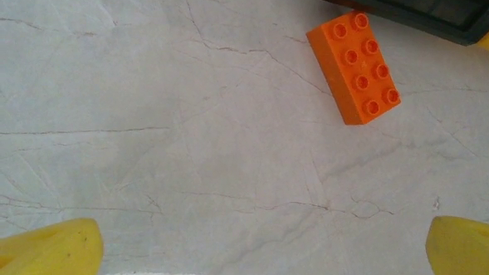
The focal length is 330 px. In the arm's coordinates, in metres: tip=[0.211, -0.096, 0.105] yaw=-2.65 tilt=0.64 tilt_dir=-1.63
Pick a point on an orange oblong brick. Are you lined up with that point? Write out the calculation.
Orange oblong brick: at (353, 69)
Going straight down, the gripper lands at: (202, 190)
Offset right in the picture: about 0.083 m
Offset up in the picture: about 0.067 m
Picture right, in the arm's axes = (cos(yaw), sin(yaw)) = (cos(-2.65), sin(-2.65)) = (-0.882, -0.472)
Picture up, in the arm's axes = (-sin(yaw), cos(yaw)) = (0.472, -0.882)
Move = offset right * picture right + offset up * picture up = 0.083 * (-0.882, -0.472) + 0.067 * (0.472, -0.882) = (-0.042, -0.098) m
New position = tip + move = (0.211, -0.096) + (-0.042, -0.098) = (0.169, -0.194) m
Distance to move = sqrt((-0.042)^2 + (-0.098)^2) = 0.107 m
Lined up (within 0.02 m)? 0.107 >= 0.02, so no
